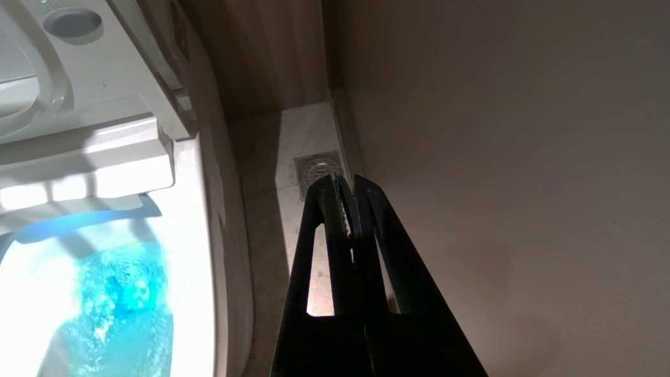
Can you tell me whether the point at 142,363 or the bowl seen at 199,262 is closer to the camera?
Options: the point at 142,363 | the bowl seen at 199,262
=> the bowl seen at 199,262
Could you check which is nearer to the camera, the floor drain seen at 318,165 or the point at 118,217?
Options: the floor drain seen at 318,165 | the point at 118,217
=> the point at 118,217
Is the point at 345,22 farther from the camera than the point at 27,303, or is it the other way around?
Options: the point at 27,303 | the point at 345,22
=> the point at 345,22
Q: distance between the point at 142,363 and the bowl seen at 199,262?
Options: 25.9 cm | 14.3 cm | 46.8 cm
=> 25.9 cm
